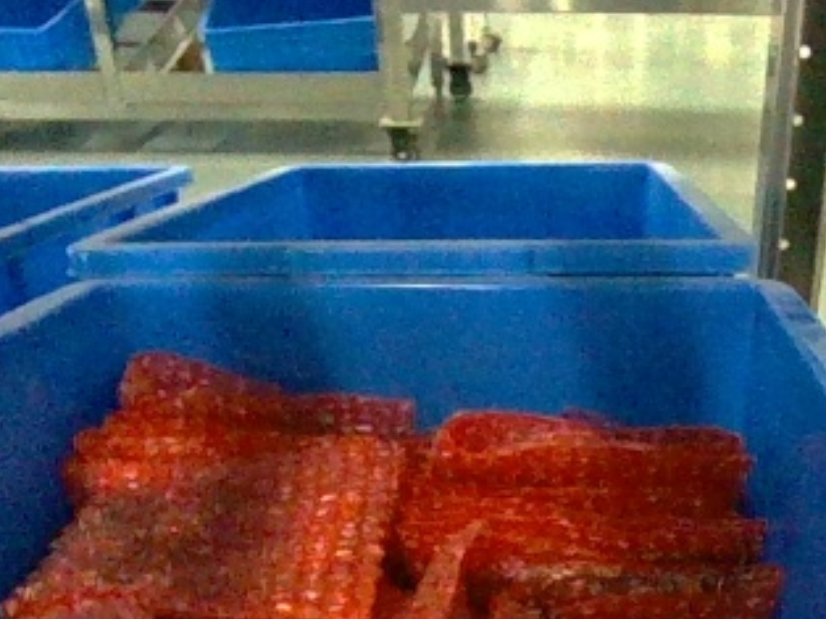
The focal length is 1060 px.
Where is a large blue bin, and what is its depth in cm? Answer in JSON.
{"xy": [311, 219], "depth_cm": 93.3}
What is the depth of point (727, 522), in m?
0.437
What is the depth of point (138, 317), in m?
0.513
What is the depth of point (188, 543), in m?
0.406
